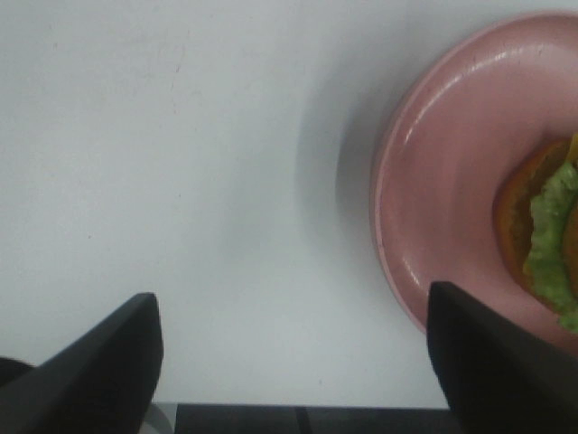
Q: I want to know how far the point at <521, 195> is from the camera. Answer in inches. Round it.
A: about 10 inches
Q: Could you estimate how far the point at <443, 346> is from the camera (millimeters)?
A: about 107 millimeters
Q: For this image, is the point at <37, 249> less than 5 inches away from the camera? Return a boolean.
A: false
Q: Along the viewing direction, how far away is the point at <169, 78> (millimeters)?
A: about 239 millimeters
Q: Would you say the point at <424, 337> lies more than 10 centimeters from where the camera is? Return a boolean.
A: true
